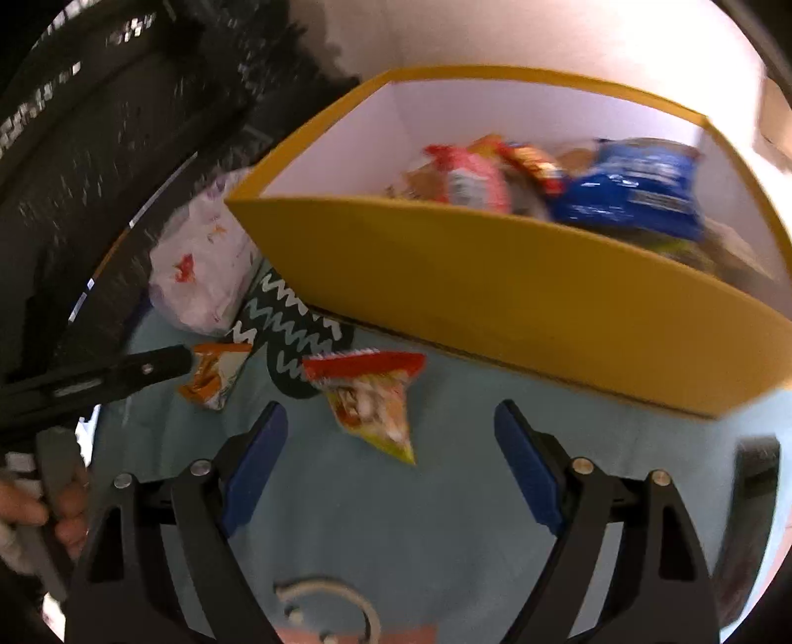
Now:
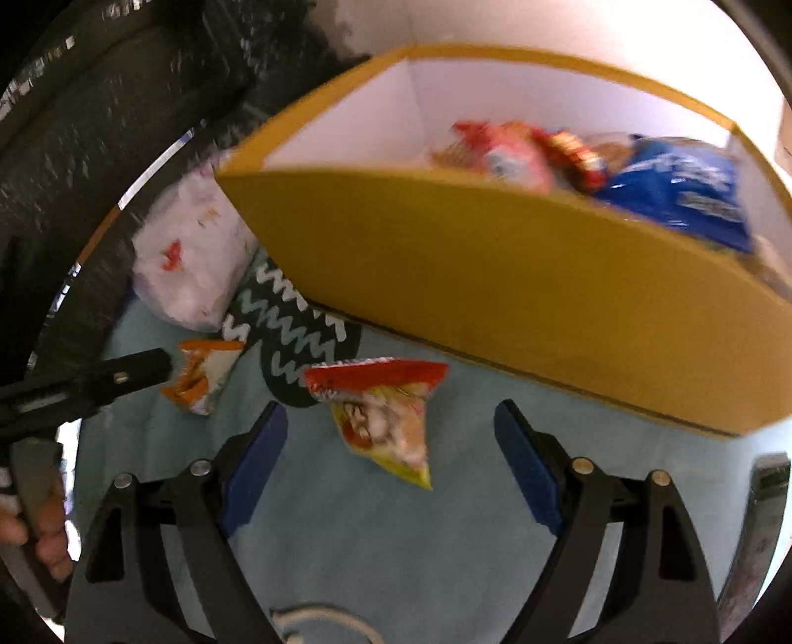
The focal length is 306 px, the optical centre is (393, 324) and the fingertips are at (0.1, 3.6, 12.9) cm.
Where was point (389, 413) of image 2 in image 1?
[375, 396]
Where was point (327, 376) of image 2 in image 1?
[323, 366]
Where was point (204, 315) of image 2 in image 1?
[215, 321]
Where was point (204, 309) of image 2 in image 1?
[215, 316]
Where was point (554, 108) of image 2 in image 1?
[527, 119]
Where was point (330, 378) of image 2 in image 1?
[325, 368]
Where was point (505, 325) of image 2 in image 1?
[476, 321]
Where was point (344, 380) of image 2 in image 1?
[337, 369]
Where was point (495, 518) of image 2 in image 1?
[477, 494]
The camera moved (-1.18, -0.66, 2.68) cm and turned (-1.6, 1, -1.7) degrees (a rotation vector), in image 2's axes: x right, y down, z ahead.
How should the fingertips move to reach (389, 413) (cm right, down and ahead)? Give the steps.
Match in image 1: (375, 396)
Lens distortion: small
Corrected for the turn = (375, 396) rotated by (1.6, -1, 1.7) degrees = (368, 386)
Disparity in y = 386 - 413 = -27 px
Pixels from centre = 386 - 324 = 62 px
Depth = (focal length · move down - pixels from centre · move ahead) / disparity = (306 · (-0.66) - 62 · 2.68) / (-27) = (-201.96 - 166.16) / (-27) = -368.12 / (-27) = 13.6 cm
Right of the camera = (x - centre x) · depth / focal length = (389 - 393) · 13.6 / 306 = -0.2 cm
Down from the camera = (y - centre y) · depth / focal length = (413 - 324) · 13.6 / 306 = 4.0 cm
From the fingertips = (right, down, depth) - fingertips = (-0.2, 4.0, 13.6) - (0.1, 3.6, 12.9) = (-0.3, 0.4, 0.7) cm
Is that point where the fingertips would close? maybe
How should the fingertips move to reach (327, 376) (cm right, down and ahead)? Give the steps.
Match in image 1: (323, 366)
Lens distortion: small
Corrected for the turn = (323, 366) rotated by (1.6, -1, 1.7) degrees = (317, 355)
Disparity in y = 355 - 376 = -21 px
Pixels from centre = 355 - 324 = 31 px
Depth = (focal length · move down - pixels from centre · move ahead) / disparity = (306 · (-0.66) - 31 · 2.68) / (-21) = (-201.96 - 83.08) / (-21) = -285.04 / (-21) = 13.6 cm
Right of the camera = (x - centre x) · depth / focal length = (327 - 393) · 13.6 / 306 = -2.9 cm
Down from the camera = (y - centre y) · depth / focal length = (376 - 324) · 13.6 / 306 = 2.3 cm
From the fingertips = (right, down, depth) - fingertips = (-2.9, 2.3, 13.6) - (0.1, 3.6, 12.9) = (-3.0, -1.3, 0.7) cm
Is that point where the fingertips would close? maybe
